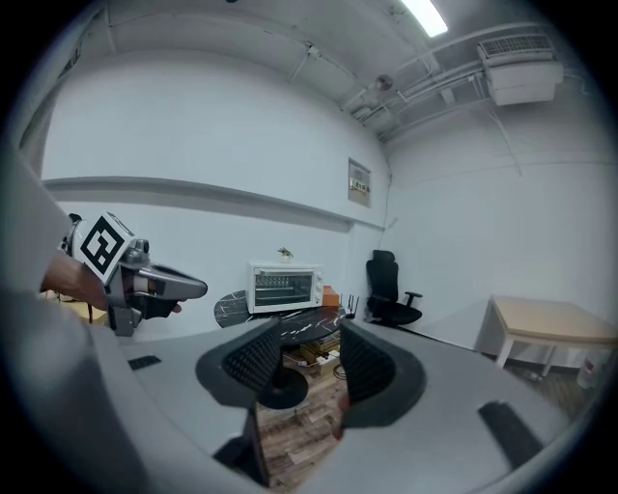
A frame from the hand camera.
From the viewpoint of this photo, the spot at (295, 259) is 5 feet away.
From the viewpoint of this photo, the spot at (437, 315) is 4 feet away.
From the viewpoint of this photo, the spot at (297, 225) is 5 feet away.
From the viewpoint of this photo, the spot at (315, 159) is 4 feet away.
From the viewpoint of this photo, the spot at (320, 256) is 5 feet away.
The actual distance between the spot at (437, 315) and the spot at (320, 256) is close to 5 feet.
